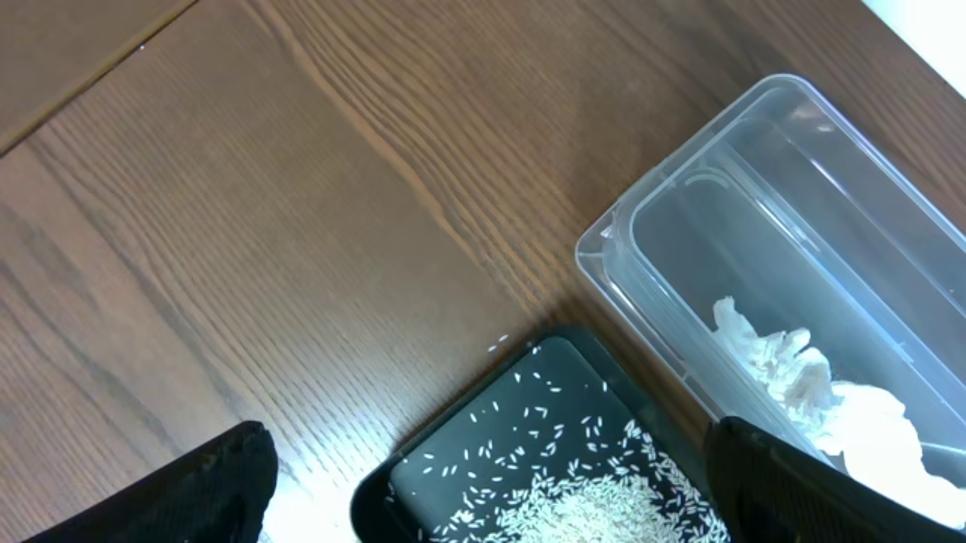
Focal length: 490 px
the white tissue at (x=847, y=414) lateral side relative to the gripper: right
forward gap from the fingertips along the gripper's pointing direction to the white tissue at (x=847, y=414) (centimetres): 16
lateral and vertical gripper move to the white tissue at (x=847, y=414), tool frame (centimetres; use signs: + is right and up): (22, -14)
